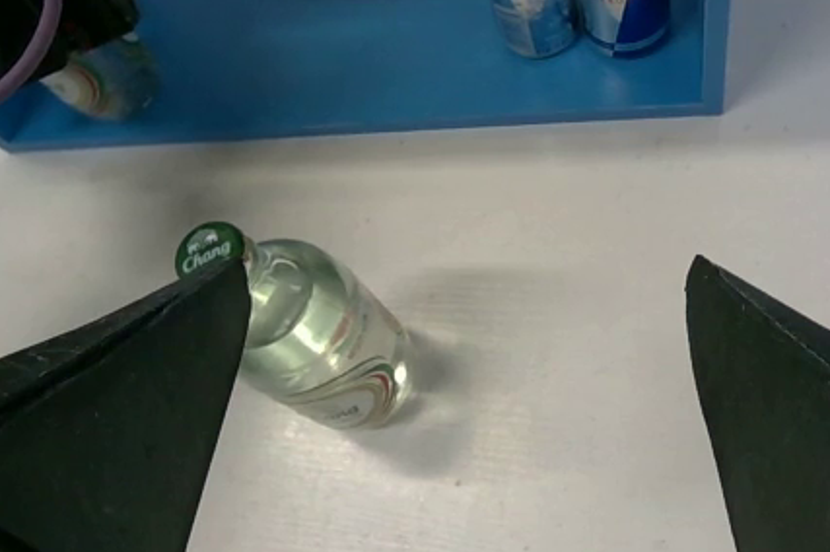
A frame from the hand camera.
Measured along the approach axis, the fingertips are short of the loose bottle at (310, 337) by 2.7 in.
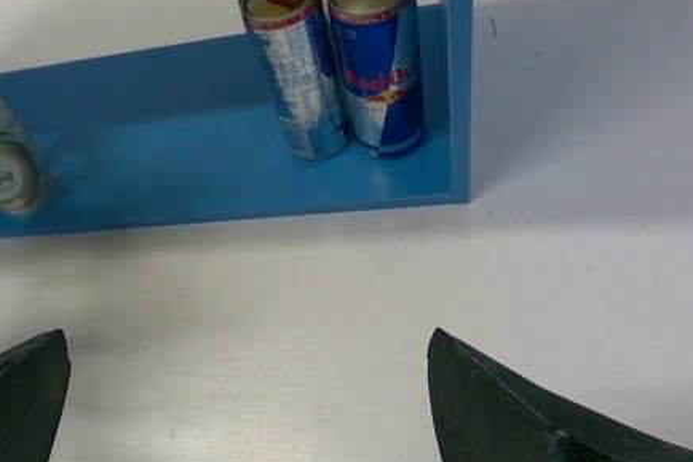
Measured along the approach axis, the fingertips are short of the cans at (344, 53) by 10.7 in.
